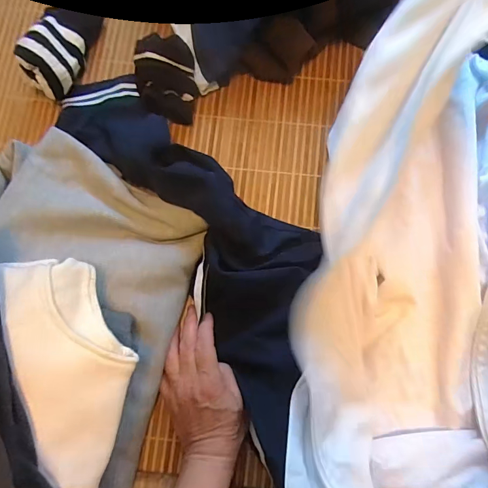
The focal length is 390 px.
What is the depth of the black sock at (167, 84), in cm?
47.9
